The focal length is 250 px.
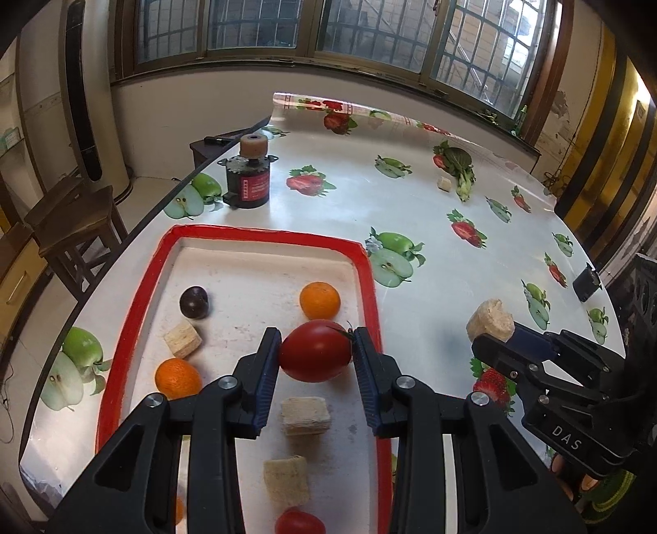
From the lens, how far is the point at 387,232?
1.050ft

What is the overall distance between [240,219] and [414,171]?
368mm

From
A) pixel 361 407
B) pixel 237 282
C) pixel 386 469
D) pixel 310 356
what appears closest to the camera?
pixel 310 356

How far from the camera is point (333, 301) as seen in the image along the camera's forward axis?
0.676 feet

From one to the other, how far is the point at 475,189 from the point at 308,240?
0.471 m

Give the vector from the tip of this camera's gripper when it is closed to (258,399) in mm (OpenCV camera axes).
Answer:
(-18, 8, -57)

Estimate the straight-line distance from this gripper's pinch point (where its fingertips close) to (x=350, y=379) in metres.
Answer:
0.087

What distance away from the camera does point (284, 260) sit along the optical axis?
0.261m

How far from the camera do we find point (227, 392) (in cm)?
7.2

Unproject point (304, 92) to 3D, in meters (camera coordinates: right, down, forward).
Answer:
(-0.060, -0.906, 1.064)

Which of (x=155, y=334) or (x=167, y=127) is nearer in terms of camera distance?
(x=155, y=334)

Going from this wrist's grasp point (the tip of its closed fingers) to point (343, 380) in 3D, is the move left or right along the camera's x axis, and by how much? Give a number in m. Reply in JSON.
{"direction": "right", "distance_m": 0.023}

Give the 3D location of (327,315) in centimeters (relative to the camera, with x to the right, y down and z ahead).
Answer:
(1.0, 3.8, 20.5)

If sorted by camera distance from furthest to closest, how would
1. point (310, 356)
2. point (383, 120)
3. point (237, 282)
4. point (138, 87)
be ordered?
point (138, 87)
point (383, 120)
point (237, 282)
point (310, 356)

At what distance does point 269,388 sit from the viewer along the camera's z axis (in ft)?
0.296

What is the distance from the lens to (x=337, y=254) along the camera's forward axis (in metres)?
0.264

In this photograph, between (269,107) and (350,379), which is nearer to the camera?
(350,379)

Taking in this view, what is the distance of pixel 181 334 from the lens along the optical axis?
0.558 feet

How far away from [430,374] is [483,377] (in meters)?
0.069

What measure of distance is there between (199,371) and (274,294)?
0.323ft

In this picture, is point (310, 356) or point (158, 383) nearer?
point (310, 356)

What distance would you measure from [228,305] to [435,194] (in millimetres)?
400

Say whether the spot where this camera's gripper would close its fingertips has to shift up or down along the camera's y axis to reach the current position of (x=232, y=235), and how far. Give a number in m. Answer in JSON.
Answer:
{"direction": "up", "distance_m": 0.069}

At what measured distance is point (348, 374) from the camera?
19.5cm

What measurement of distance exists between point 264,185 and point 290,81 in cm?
111.6

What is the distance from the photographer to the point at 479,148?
1.554 ft

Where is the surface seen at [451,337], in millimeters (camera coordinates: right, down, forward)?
(142, 70, 231)
